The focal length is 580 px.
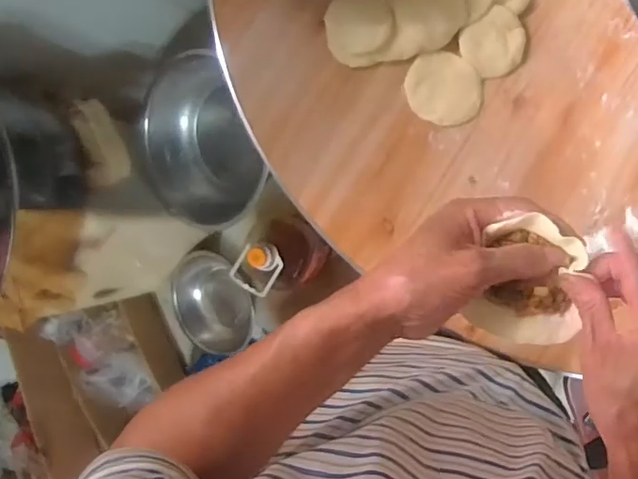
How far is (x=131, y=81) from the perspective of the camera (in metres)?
1.236

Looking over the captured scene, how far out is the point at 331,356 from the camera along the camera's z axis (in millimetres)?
374

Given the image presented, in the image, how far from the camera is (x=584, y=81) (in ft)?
2.073

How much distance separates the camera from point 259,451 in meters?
0.412

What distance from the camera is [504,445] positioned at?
39.8 cm

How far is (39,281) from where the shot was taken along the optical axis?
2.891ft

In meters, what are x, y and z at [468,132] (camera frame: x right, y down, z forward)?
(0.183, -0.131, 0.686)

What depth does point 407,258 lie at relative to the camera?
0.362 m

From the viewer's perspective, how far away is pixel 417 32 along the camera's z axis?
2.183ft

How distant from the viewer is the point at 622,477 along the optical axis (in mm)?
326
